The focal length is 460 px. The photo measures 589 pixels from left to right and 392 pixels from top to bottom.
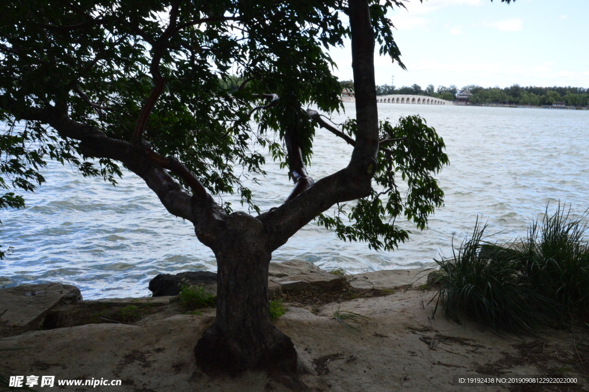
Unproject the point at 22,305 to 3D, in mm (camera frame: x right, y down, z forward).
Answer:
(-3261, 1318, 5551)

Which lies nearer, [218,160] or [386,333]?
[386,333]

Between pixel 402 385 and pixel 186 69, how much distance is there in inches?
149

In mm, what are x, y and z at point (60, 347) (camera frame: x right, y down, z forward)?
(-2141, 1387, 4227)

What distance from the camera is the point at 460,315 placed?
16.9 feet

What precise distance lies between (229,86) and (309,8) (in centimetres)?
314

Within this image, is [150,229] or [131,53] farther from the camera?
[150,229]

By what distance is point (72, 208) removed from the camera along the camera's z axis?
59.8 feet

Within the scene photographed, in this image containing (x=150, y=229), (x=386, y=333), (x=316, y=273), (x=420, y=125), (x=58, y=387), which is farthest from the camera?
(x=150, y=229)

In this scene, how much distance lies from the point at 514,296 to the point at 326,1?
3714 mm

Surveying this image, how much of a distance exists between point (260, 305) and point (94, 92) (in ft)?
16.4

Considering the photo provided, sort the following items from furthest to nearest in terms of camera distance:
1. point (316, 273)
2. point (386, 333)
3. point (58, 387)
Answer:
point (316, 273) > point (386, 333) > point (58, 387)

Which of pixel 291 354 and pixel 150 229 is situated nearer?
pixel 291 354

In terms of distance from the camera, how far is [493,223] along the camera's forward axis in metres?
18.1

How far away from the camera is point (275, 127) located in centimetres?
606

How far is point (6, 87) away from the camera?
4.76 metres

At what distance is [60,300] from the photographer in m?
5.95

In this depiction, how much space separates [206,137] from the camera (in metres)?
6.62

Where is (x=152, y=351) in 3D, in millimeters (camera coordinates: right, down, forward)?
(-1325, 1457, 4324)

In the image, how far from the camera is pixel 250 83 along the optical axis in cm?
707

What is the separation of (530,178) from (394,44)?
2589cm

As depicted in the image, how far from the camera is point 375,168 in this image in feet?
14.7

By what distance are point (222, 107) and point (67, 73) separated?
169 centimetres
